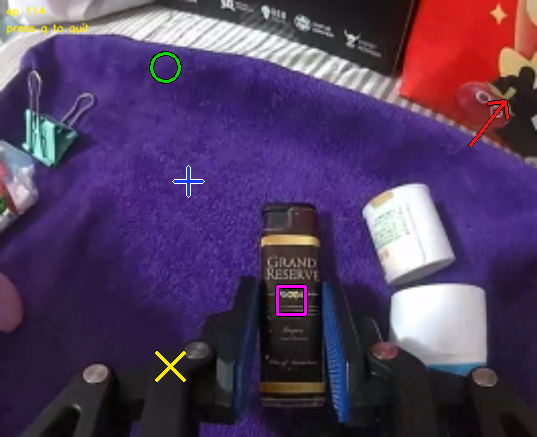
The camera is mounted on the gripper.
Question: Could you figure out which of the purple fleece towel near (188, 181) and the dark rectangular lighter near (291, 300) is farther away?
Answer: the purple fleece towel

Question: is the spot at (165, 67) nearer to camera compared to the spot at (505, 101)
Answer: no

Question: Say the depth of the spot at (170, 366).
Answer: approximately 0.074 metres

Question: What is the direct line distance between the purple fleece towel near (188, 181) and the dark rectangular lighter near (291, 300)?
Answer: approximately 0.075 metres

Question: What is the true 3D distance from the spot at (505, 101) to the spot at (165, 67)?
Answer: approximately 0.178 metres

